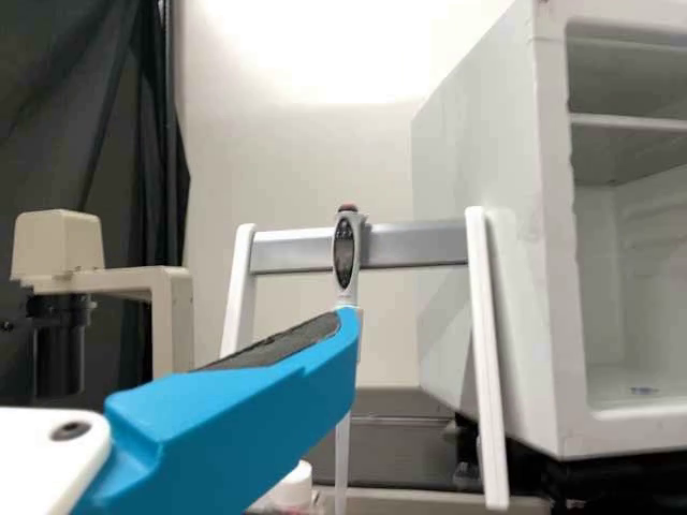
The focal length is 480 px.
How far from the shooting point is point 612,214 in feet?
2.174

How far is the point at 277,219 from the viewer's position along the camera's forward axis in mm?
1147

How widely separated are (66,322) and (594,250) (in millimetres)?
657

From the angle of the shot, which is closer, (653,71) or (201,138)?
(653,71)

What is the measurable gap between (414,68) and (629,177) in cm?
61.3

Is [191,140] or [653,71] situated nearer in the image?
[653,71]

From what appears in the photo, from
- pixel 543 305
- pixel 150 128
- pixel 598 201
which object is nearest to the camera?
pixel 543 305

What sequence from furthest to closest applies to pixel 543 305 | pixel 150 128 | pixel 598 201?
pixel 150 128 → pixel 598 201 → pixel 543 305

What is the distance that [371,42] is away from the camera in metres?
1.122

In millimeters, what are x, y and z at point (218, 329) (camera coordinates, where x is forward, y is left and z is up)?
(1164, 300, -176)

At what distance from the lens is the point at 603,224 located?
0.664 m

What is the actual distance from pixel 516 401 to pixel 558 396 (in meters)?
0.054

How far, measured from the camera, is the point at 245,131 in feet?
3.877

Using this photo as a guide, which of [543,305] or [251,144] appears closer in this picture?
[543,305]

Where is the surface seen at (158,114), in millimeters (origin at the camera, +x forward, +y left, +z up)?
(1185, 450, 348)

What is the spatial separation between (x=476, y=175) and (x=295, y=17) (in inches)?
33.35

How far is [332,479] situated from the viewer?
0.511 meters

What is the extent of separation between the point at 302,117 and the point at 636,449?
0.956 m

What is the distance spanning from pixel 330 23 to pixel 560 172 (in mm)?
915

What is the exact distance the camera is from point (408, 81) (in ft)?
3.597

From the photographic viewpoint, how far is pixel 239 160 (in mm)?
1180

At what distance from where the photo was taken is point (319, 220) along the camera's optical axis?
1.123 metres

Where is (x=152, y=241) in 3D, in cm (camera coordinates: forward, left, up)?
(115.2, 45.1, 3.5)
